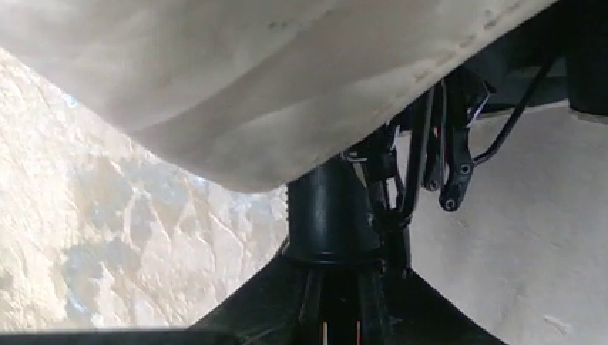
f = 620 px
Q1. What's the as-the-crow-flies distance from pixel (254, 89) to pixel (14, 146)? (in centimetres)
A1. 18.1

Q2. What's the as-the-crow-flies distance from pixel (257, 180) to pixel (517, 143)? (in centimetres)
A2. 11.1

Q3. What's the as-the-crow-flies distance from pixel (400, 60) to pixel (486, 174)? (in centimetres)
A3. 11.4

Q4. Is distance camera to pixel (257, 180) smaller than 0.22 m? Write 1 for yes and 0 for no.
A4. 1

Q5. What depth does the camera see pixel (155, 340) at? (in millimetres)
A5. 36

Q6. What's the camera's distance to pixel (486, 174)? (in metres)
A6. 0.186

